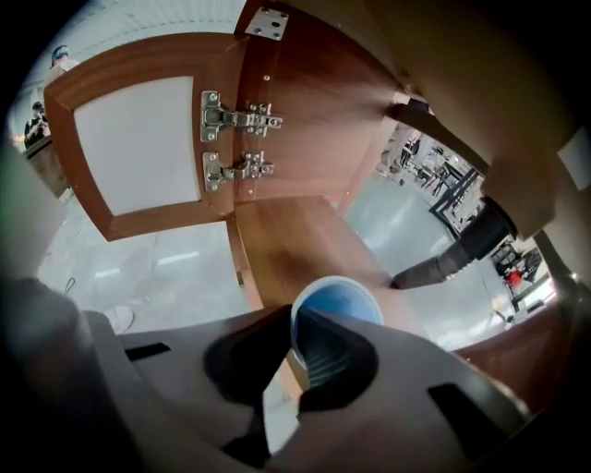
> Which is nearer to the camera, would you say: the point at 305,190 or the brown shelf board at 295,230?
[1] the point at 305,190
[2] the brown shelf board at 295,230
[2] the brown shelf board at 295,230
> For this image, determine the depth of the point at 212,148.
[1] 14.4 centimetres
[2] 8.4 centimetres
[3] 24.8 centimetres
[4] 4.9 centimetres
[1] 14.4 centimetres
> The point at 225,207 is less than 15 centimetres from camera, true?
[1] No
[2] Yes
[1] No
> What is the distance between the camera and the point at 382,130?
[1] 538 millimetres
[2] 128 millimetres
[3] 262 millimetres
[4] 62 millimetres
[3] 262 millimetres
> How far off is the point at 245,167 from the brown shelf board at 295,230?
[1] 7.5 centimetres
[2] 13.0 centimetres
[2] 13.0 centimetres
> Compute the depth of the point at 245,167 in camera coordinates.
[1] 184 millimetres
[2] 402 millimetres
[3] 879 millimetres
[1] 184 millimetres
